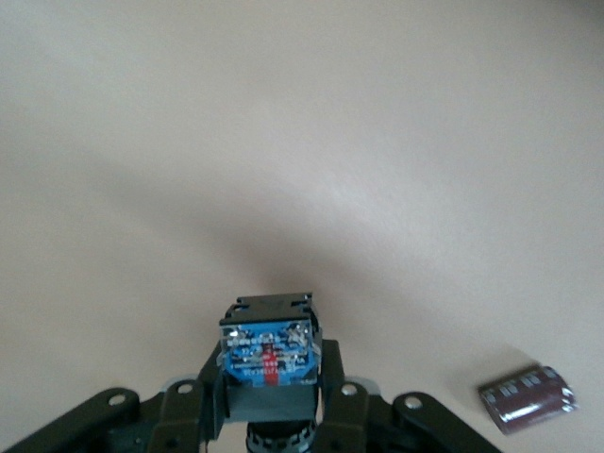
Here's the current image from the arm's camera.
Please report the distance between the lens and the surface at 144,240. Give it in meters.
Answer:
~0.279m
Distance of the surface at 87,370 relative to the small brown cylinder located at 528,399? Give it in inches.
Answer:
~12.8in
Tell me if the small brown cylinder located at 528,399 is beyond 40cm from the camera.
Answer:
No
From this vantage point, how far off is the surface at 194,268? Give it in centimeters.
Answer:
~27.8cm
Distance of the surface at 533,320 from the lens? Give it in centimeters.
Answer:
~26.4cm
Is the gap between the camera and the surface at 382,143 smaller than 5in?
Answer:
No
